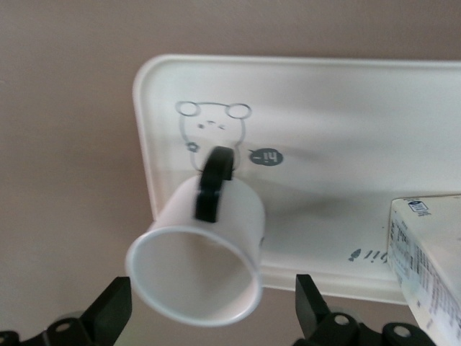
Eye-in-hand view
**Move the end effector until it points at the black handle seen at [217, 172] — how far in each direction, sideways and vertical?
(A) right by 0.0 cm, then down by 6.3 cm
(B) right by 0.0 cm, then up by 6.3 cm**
B

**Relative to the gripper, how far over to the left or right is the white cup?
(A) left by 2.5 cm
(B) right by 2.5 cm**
A

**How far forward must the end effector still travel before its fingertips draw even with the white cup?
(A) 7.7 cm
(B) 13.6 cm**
A

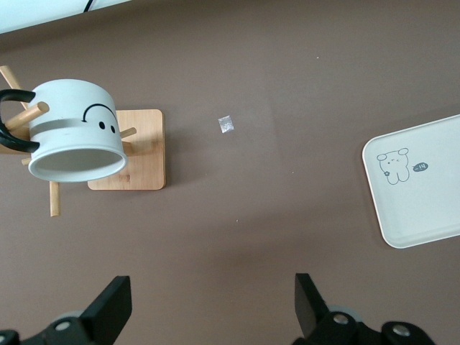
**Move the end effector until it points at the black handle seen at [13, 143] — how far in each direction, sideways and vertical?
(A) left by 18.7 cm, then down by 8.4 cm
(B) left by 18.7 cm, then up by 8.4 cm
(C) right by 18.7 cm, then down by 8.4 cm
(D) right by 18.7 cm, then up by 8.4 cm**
B

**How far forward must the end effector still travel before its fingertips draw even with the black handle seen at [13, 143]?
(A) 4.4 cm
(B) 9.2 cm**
B

